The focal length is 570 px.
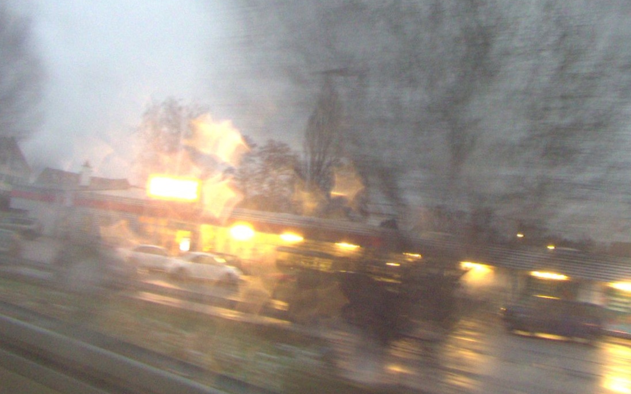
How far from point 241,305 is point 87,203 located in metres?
49.5

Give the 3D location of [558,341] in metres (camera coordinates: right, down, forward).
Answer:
(2.43, 1.39, 5.44)

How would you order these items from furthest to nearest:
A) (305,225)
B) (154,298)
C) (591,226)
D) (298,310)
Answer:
(154,298) → (305,225) → (298,310) → (591,226)

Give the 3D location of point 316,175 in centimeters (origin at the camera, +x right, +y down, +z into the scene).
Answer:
(2, -21, 575)

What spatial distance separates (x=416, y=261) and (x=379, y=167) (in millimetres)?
1032

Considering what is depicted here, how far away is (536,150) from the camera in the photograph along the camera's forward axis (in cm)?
523

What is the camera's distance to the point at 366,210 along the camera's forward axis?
497 centimetres

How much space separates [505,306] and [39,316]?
47.8ft

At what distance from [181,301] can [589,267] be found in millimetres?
15861

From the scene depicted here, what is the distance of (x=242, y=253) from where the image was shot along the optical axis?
158ft

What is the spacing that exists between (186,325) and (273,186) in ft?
45.5

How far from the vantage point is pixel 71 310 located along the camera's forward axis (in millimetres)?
18182

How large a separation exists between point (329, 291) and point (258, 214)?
36475 millimetres

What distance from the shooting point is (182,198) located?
4750 cm

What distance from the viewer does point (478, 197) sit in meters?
5.11

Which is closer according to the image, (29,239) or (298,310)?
(298,310)

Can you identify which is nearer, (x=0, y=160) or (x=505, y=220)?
(x=505, y=220)

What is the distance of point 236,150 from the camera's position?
5196 millimetres

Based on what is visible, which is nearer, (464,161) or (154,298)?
(464,161)

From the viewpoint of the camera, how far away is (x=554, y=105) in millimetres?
4365

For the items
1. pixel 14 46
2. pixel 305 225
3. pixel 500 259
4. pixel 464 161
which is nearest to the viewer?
pixel 464 161

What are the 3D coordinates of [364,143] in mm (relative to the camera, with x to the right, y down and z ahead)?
(431, -446, 4949)

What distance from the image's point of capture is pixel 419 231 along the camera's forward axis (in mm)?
5121
